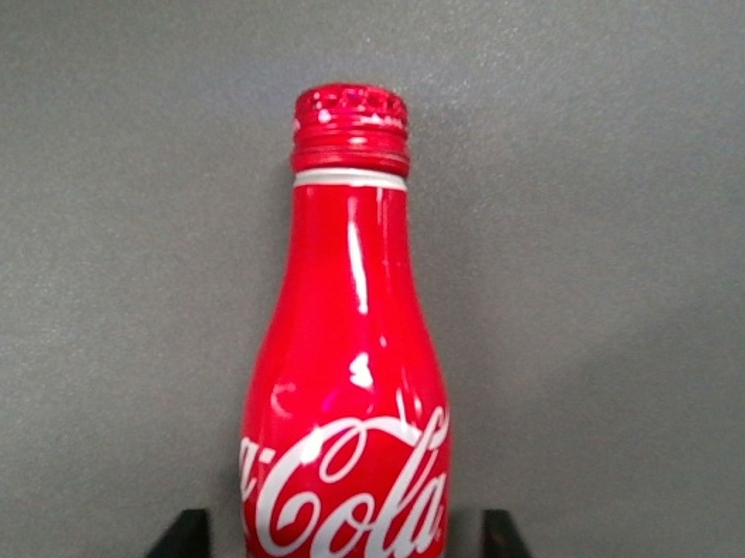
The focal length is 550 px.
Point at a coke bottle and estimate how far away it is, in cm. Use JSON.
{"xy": [347, 424], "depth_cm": 11.7}
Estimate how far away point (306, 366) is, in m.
0.120
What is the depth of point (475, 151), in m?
0.157
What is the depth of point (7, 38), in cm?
14.6
